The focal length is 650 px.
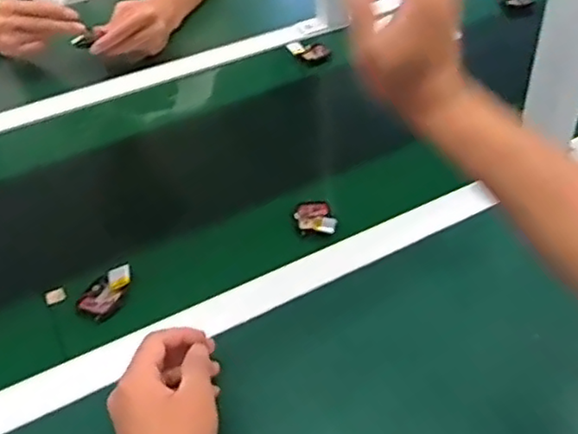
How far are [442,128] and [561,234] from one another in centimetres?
10.2

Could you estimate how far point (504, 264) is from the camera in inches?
22.68

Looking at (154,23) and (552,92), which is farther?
(154,23)

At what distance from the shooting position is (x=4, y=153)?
819 mm

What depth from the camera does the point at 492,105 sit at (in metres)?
0.423

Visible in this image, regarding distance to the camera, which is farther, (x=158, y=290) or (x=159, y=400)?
(x=158, y=290)

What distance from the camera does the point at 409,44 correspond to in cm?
40.2

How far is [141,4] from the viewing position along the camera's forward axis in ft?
2.921

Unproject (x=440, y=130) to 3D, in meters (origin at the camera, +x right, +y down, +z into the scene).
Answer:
(0.101, -0.058, 0.430)

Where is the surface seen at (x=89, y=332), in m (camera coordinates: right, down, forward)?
(-0.179, 0.103, 0.586)

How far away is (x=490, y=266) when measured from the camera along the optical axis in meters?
0.583

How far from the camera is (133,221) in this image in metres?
0.857

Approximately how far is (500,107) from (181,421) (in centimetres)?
30.4

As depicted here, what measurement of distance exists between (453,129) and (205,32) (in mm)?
791

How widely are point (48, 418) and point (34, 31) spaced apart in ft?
1.849

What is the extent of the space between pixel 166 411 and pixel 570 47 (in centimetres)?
47.8

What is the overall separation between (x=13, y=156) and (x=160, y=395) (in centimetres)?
49.5

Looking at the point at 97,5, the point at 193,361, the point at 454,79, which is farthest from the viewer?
the point at 97,5

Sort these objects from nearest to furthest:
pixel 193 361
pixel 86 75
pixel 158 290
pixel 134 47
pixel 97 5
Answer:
pixel 193 361
pixel 158 290
pixel 134 47
pixel 86 75
pixel 97 5

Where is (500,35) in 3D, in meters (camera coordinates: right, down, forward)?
(0.331, -0.285, 1.001)

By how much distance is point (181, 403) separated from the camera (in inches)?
17.83

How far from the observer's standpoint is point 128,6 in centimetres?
88.7

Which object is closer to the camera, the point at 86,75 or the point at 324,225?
the point at 324,225
